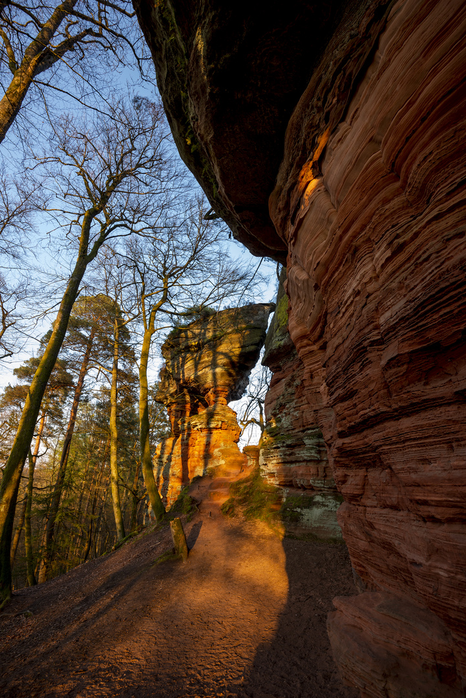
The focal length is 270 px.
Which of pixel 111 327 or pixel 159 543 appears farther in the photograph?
pixel 111 327

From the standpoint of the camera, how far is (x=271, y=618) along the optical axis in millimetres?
4188

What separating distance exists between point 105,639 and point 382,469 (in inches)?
192

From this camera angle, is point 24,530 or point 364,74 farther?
point 24,530

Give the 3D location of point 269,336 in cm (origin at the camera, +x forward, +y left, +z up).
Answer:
(1084, -148, 51)

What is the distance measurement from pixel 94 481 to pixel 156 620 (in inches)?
748

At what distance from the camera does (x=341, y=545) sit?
237 inches

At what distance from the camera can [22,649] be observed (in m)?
4.41

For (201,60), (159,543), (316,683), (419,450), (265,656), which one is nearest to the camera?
(419,450)

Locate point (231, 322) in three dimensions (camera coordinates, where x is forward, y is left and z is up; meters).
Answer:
(18.14, 0.13, 1.80)

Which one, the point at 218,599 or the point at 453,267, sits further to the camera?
the point at 218,599

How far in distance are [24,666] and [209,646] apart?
2.70 meters

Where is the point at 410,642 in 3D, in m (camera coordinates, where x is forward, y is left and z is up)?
(2.08, -1.37, -2.27)

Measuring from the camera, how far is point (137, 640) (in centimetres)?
394

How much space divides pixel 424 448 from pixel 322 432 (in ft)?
9.62

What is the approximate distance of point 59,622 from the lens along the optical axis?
206 inches

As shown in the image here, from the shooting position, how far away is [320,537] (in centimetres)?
641

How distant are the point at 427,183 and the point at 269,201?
4.20m

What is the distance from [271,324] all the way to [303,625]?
29.9ft

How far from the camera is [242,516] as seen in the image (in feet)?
27.8

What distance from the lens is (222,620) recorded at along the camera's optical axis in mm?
4195

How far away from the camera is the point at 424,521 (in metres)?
2.32

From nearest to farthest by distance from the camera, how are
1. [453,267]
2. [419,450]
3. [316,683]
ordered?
[453,267], [419,450], [316,683]
